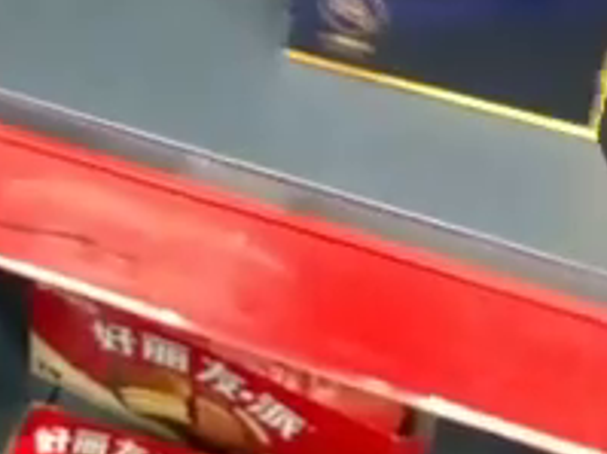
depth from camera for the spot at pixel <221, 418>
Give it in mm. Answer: I'd say 589 mm.
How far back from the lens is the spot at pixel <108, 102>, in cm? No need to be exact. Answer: About 28 cm.
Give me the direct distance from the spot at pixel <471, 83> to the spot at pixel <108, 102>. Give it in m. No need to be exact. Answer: Straight line: 0.11 m.
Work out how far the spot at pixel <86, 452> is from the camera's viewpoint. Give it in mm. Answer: Close to 505 mm.
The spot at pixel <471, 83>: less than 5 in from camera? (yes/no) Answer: No
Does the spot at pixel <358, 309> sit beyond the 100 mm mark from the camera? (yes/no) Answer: Yes
